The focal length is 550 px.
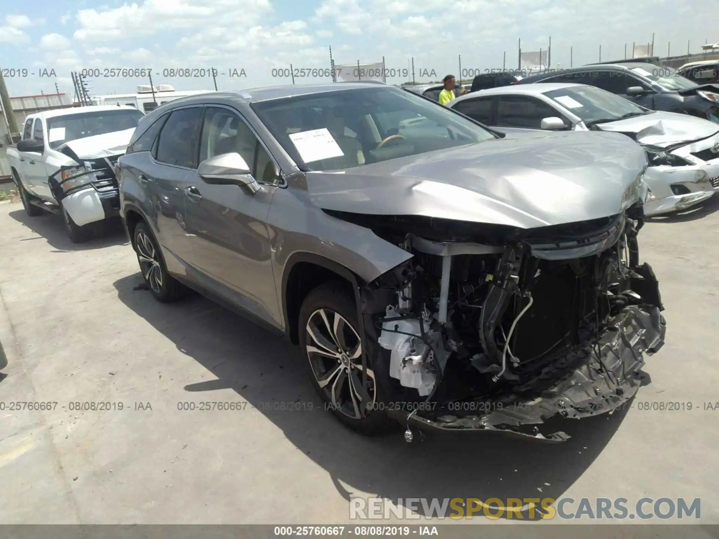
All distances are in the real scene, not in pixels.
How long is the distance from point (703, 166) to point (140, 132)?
601 centimetres

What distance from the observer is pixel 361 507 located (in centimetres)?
266

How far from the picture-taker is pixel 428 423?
97.5 inches

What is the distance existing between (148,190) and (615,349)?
381 centimetres

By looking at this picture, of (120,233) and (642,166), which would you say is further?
(120,233)

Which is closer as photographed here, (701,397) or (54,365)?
(701,397)

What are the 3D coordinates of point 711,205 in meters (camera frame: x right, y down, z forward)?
(4.33, -0.79, 6.81)

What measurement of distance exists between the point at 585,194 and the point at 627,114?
5.82 meters

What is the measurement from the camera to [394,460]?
116 inches

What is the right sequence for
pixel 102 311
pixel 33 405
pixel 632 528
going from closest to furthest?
1. pixel 632 528
2. pixel 33 405
3. pixel 102 311

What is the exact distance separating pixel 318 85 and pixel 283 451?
8.34ft

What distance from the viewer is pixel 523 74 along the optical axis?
22.5 metres

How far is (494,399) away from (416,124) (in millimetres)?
1999

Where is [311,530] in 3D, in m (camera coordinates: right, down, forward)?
(-0.22, 1.21, 2.57)

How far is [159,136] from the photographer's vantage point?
482 cm

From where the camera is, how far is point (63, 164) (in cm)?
834

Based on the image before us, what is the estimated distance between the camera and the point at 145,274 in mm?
5676

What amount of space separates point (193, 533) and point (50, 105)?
69.1 feet

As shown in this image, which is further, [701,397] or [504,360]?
[701,397]

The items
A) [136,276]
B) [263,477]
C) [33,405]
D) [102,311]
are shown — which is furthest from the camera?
[136,276]

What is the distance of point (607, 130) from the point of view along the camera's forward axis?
21.9ft

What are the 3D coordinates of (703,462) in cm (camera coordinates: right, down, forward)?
(168, 94, 270)

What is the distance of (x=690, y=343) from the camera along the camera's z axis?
3730mm
